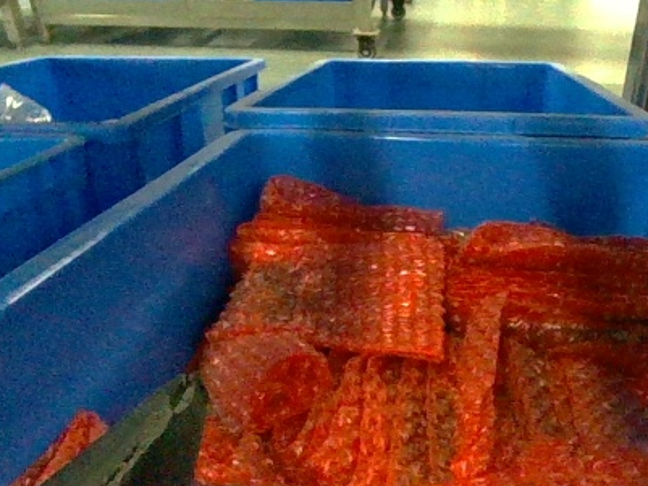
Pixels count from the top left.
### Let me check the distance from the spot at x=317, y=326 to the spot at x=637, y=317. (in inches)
8.1 inches

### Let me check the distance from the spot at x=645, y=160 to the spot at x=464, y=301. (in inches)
7.9 inches

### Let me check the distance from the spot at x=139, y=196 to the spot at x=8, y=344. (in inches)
5.3 inches

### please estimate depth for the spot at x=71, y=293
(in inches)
11.9 inches

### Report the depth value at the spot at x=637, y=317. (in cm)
39.6 centimetres

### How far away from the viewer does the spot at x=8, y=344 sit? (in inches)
10.3 inches

